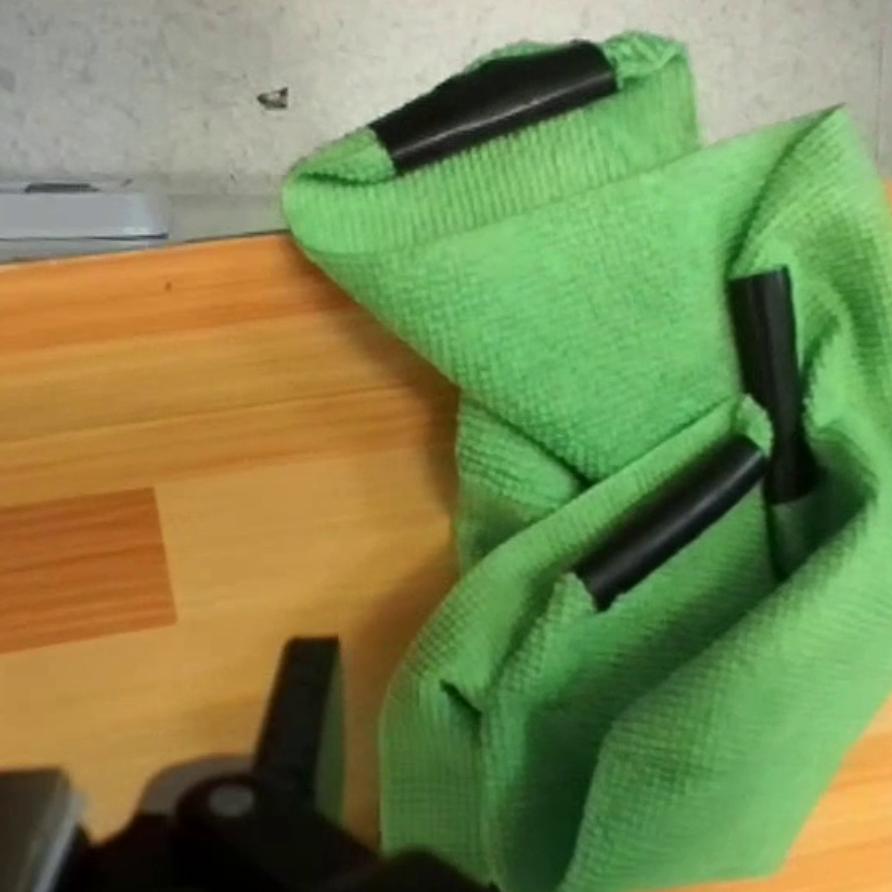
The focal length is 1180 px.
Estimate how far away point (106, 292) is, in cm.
23.6
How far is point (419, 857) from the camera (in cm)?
9.8
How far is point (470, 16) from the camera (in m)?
0.781
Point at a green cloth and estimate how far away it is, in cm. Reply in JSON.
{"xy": [613, 741], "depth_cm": 23.2}
